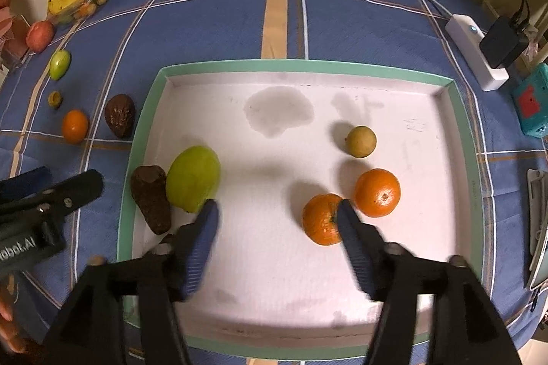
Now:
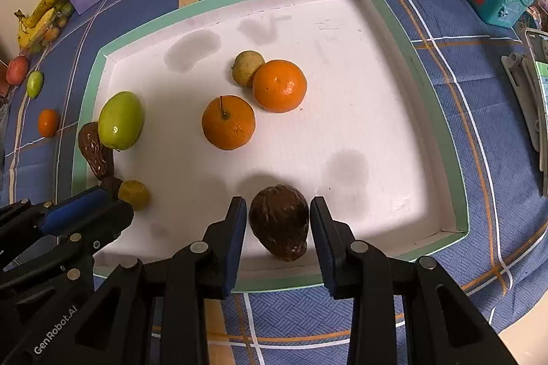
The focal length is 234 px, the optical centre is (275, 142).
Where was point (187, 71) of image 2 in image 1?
[273, 137]
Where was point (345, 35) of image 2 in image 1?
[426, 140]
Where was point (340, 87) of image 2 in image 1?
[415, 195]
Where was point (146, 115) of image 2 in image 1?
[219, 174]
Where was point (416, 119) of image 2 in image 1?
[459, 229]
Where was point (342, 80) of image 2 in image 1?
[417, 188]
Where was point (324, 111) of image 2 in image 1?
[400, 216]
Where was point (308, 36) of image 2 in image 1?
[397, 134]
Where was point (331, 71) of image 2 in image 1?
[411, 178]
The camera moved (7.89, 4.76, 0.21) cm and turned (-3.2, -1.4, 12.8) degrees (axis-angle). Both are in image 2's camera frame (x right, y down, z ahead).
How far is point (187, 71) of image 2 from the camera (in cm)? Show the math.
Same point in image 1: (273, 137)
Lens distortion: too large to triangulate
Estimated depth ≈ 18.9 cm
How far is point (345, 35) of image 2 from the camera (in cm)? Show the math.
Same point in image 1: (426, 140)
Lens distortion: too large to triangulate
Estimated depth ≈ 17.7 cm
